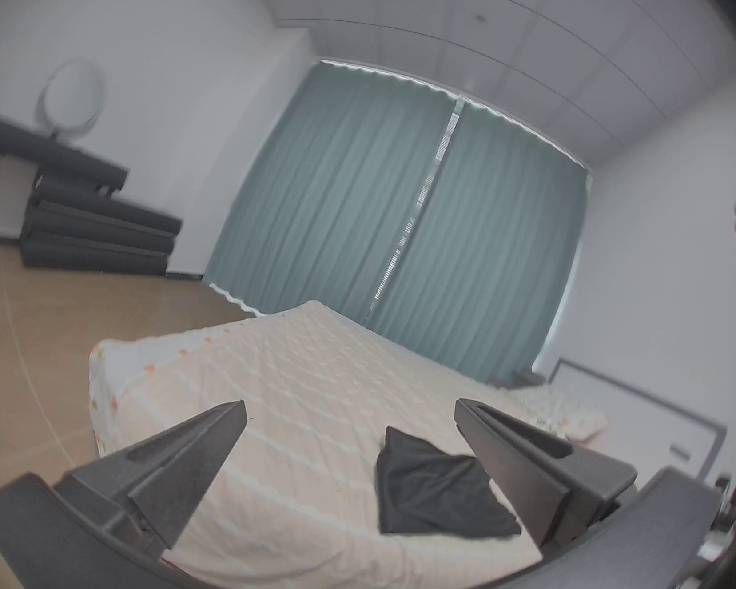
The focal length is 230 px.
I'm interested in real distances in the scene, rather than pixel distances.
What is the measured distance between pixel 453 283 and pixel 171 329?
6.771 ft

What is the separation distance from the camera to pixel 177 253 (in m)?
1.597

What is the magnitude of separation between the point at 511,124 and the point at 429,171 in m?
1.172

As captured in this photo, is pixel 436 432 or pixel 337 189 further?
pixel 337 189

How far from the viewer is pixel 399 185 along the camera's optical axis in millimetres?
1926

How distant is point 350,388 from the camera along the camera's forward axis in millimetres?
600

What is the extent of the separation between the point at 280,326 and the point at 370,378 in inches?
14.15

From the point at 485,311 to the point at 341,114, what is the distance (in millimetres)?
2316

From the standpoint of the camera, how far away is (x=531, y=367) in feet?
6.243

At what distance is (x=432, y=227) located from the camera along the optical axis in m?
1.915

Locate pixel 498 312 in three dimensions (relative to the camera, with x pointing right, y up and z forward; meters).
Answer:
(1.152, -0.159, 1.900)

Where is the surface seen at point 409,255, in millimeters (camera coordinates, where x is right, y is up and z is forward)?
(355, 330, 1927)

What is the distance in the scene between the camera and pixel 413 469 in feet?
1.147

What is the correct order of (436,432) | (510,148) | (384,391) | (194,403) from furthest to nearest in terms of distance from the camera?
1. (510,148)
2. (384,391)
3. (436,432)
4. (194,403)

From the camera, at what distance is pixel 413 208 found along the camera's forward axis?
1926 millimetres

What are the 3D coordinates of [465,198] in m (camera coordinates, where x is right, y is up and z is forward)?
(0.884, 0.853, 1.899)

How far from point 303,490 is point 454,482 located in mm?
289

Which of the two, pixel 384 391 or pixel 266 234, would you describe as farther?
pixel 266 234

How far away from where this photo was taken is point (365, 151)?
193.0cm

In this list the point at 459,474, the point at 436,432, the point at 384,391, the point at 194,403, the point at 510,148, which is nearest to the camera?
the point at 194,403

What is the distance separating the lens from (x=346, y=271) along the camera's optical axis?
1969 millimetres

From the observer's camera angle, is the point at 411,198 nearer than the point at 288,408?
No

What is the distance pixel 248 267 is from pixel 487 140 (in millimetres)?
2665
